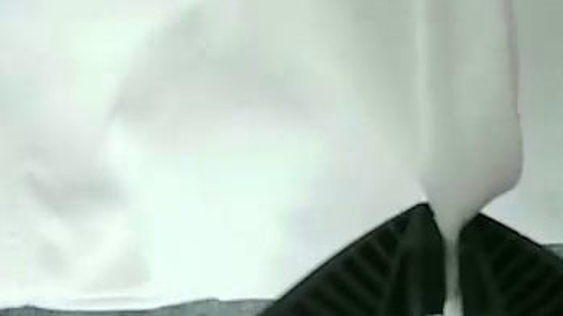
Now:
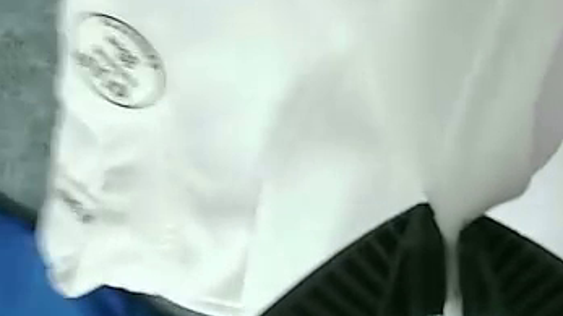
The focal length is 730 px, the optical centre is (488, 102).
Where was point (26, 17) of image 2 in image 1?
out of view
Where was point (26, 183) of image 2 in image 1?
out of view
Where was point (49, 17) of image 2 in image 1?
out of view
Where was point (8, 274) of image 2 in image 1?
out of view
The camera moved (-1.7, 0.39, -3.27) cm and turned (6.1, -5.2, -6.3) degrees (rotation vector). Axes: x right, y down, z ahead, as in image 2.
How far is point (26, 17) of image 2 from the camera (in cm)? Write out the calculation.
In image 1: out of view, so can't triangulate
Estimated depth ~ 24.8 cm
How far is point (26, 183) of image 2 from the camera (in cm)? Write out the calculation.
In image 1: out of view, so can't triangulate
Estimated depth ~ 26.2 cm
